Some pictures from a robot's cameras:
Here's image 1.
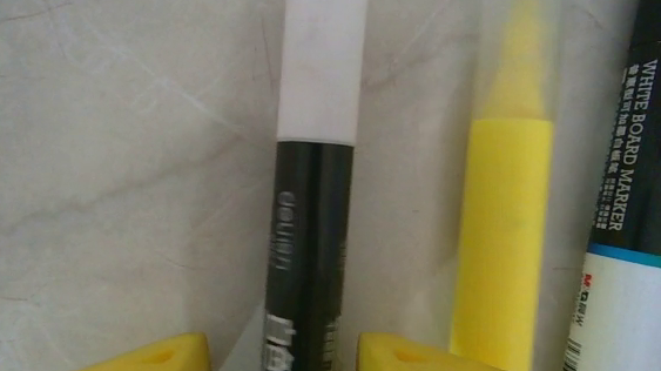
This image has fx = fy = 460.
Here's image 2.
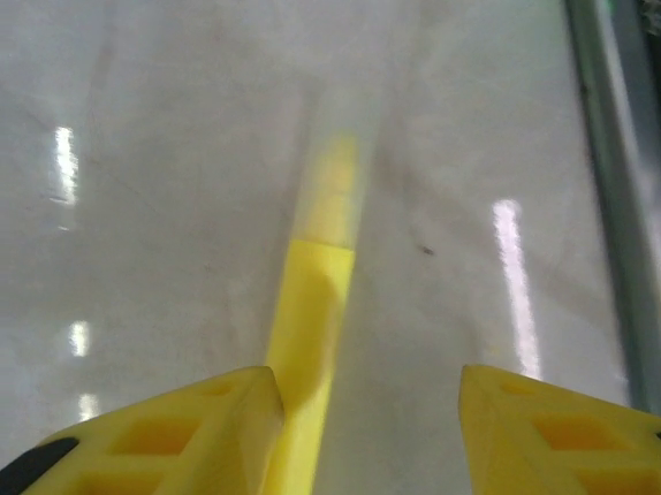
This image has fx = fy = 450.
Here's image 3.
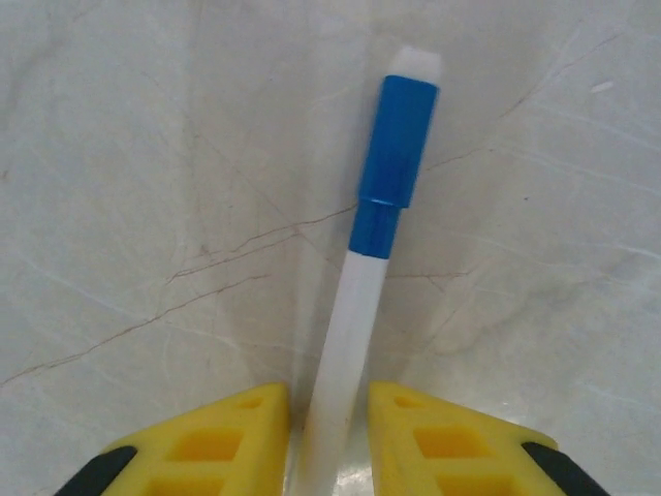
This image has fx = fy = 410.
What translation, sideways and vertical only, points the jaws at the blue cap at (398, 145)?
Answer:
1.3 cm right / 5.6 cm up
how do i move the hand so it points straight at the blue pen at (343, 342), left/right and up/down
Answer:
0.3 cm right / 1.6 cm up
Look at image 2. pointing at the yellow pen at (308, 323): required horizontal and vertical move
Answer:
1.3 cm left / 0.6 cm up
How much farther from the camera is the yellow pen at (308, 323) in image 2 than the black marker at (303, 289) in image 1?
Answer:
2.4 cm
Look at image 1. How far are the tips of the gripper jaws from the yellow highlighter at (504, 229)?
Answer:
5.0 cm
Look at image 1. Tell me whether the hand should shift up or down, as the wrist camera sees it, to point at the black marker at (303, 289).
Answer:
up
